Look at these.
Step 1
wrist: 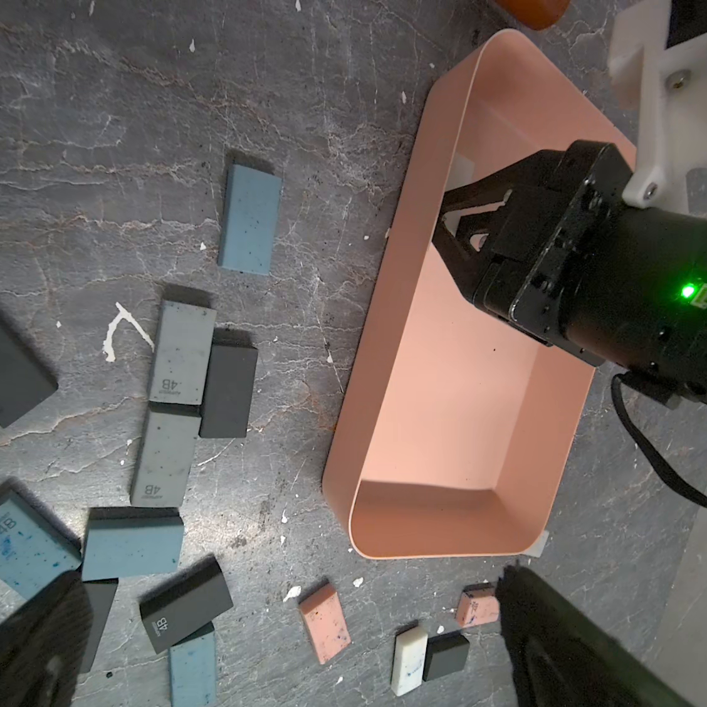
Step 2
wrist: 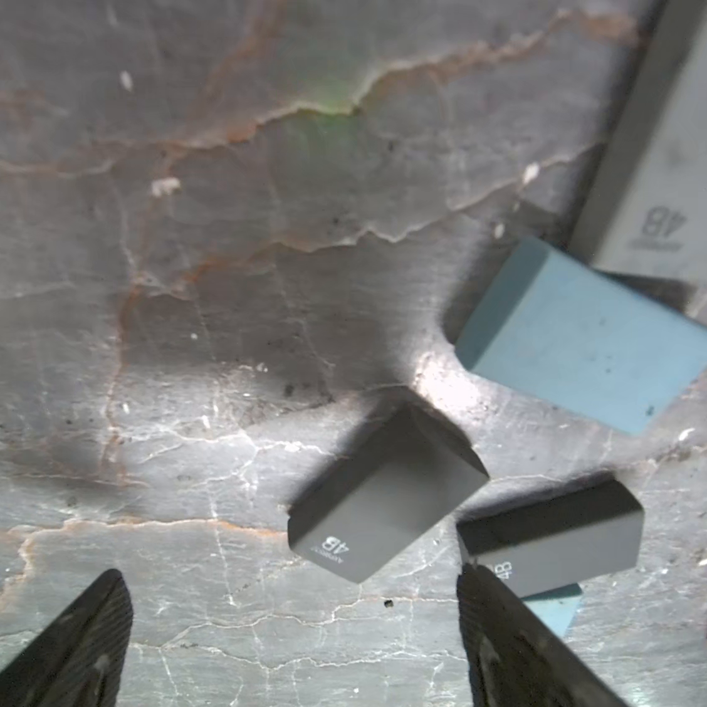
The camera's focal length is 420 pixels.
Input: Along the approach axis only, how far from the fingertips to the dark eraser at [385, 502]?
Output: 0.009 meters
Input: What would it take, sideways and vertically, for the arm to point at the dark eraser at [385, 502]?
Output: 0.020 meters to the right / 0.018 meters up
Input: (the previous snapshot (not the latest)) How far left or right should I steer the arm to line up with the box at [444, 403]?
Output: 0.103 meters to the right
